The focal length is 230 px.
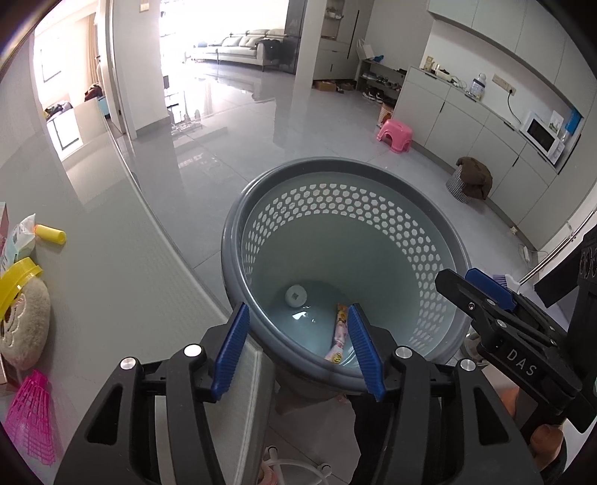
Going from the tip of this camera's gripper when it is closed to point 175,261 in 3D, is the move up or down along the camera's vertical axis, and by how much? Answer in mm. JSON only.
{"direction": "up", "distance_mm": 27}

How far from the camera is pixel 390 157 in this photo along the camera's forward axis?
1768mm

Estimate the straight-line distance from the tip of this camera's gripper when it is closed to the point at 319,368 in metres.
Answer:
0.043

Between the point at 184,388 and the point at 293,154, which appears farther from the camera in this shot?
the point at 293,154

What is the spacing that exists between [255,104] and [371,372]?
2705 mm

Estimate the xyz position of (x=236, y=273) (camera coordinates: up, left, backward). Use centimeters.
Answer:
(-1.7, 4.6, -16.3)

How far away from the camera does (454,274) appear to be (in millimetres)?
133

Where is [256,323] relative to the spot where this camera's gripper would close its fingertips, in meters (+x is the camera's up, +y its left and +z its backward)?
(-0.013, 0.028, -0.013)

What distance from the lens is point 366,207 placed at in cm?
31.7

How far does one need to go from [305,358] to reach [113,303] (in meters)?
0.137

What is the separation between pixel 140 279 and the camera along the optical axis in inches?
5.12

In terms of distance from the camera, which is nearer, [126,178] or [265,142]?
[126,178]

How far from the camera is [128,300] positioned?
0.119 meters

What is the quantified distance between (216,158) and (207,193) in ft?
1.264

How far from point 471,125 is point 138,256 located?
92.19 inches

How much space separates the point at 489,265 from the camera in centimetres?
120.2

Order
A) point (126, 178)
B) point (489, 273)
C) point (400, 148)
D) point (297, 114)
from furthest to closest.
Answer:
point (297, 114)
point (400, 148)
point (489, 273)
point (126, 178)

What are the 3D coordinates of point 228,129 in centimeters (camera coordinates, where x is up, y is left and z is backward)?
(105.1, 62.1, -173.0)

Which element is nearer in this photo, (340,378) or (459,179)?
(340,378)

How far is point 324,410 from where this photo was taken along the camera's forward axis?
69.5 centimetres

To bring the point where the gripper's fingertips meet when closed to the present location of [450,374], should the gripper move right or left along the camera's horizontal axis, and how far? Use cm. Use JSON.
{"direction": "right", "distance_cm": 6.0}

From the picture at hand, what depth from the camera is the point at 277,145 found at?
163.5cm

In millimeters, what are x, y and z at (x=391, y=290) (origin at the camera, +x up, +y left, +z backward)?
(-61, -141, -326)

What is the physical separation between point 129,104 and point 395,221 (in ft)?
7.586

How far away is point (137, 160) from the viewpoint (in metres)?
1.378

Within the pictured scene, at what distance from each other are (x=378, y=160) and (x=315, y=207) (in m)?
1.643

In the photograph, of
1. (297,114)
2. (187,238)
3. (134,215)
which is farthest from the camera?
(297,114)
